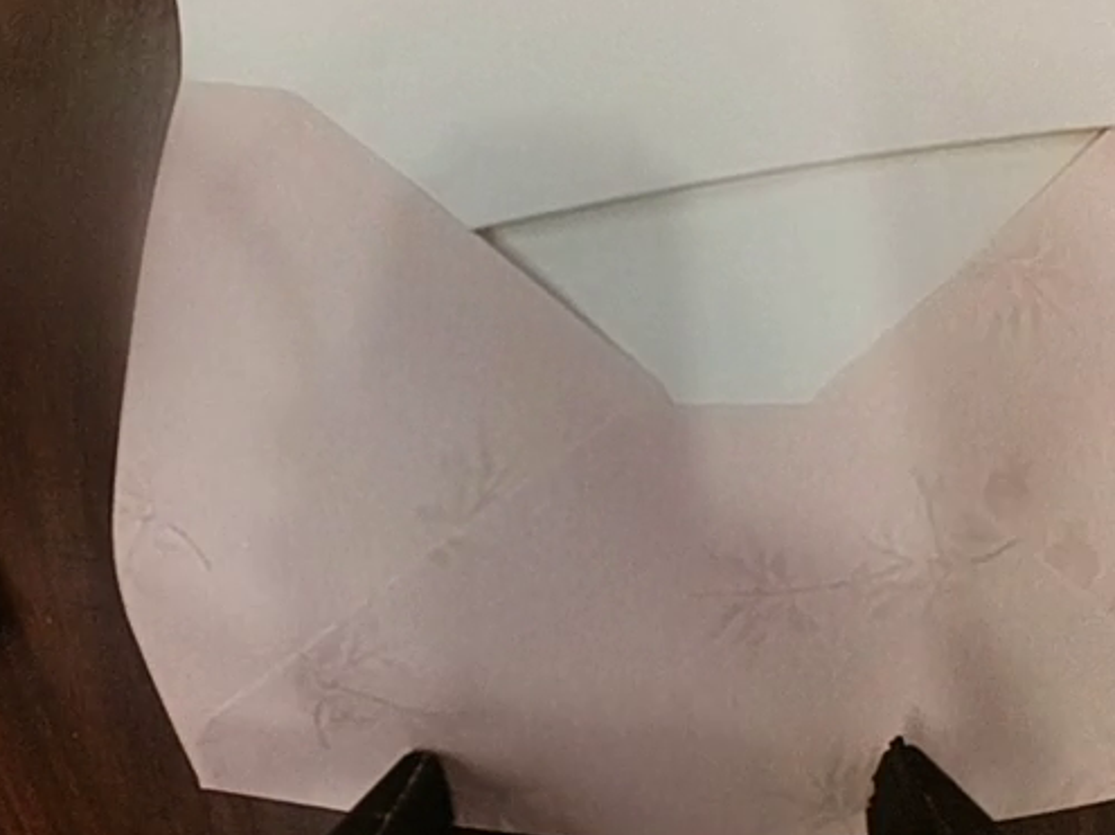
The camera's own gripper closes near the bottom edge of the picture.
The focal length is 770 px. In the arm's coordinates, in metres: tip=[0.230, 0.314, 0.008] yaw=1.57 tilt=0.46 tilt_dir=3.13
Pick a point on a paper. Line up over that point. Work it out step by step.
Paper: at (424, 521)
Spot straight below the gripper: (660, 791)
Error right in the image ≈ -0.030 m
Error up in the image ≈ 0.038 m
Image right, in the arm's axes = (cos(yaw), sin(yaw)) = (cos(1.57), sin(1.57)) = (0.001, 1.000)
Image up, in the arm's axes = (-sin(yaw), cos(yaw)) = (-1.000, 0.001)
Move = error right · image right + error up · image up = -0.030 · (0.001, 1.000) + 0.038 · (-1.000, 0.001) = (-0.038, -0.030) m
New position = tip + move = (0.230, 0.314) + (-0.038, -0.030) = (0.192, 0.284) m
Distance to move = √((-0.038)² + (-0.030)²) = 0.048 m
Lined up already (within 0.02 m)? 0.048 ≥ 0.02, so no
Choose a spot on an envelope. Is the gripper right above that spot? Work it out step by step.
Envelope: at (805, 435)
Spot straight below the gripper: (660, 791)
Error right in the image ≈ 0.019 m
Error up in the image ≈ 0.048 m
Image right, in the arm's axes = (cos(yaw), sin(yaw)) = (cos(1.57), sin(1.57)) = (0.001, 1.000)
Image up, in the arm's axes = (-sin(yaw), cos(yaw)) = (-1.000, 0.001)
Move = error right · image right + error up · image up = 0.019 · (0.001, 1.000) + 0.048 · (-1.000, 0.001) = (-0.048, 0.019) m
New position = tip + move = (0.230, 0.314) + (-0.048, 0.019) = (0.182, 0.333) m
Distance to move = √((-0.048)² + 0.019²) = 0.052 m
Lined up (within 0.02 m)? 0.052 ≥ 0.02, so no
